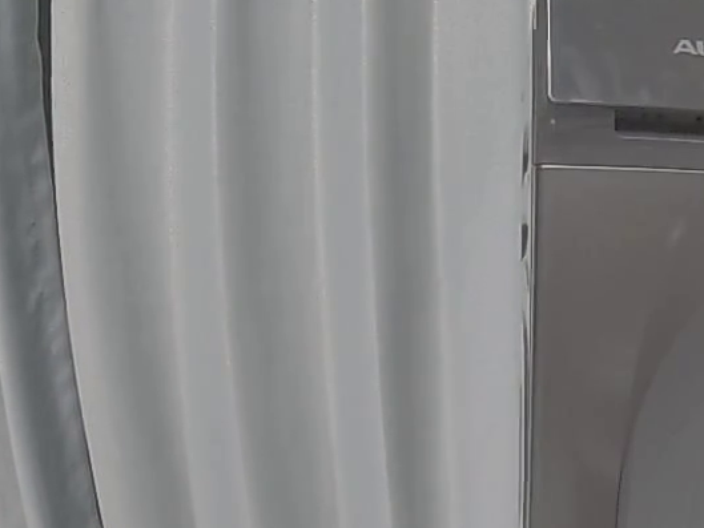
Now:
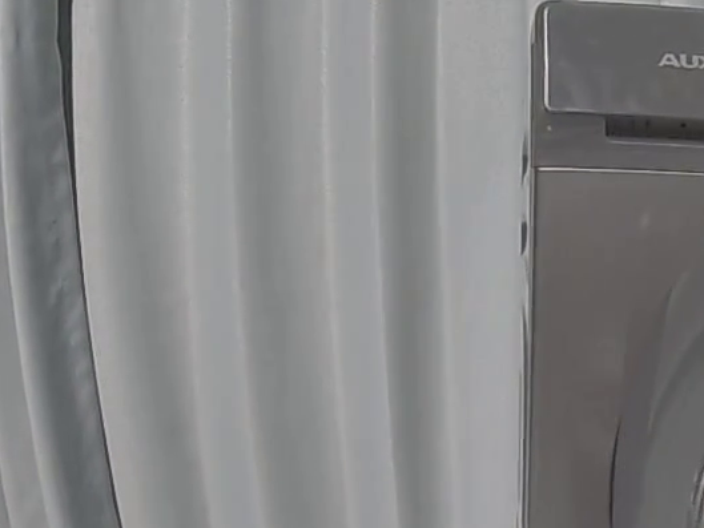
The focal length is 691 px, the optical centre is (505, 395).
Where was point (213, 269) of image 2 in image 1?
[199, 273]
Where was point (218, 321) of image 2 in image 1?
[205, 327]
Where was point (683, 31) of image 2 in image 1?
[698, 15]
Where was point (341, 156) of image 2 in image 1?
[332, 154]
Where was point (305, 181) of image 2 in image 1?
[295, 181]
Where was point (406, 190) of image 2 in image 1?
[400, 190]
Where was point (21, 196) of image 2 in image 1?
[0, 197]
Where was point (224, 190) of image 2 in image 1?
[209, 191]
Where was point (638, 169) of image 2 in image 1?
[650, 167]
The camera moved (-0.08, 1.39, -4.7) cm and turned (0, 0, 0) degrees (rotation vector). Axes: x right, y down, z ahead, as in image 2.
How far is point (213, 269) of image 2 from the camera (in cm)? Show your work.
Same point in image 1: (199, 273)
Lens distortion: too large to triangulate
Depth by eye ≈ 95.0 cm
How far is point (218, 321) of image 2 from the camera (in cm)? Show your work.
Same point in image 1: (205, 327)
Lens distortion: too large to triangulate
Depth by eye ≈ 96.8 cm
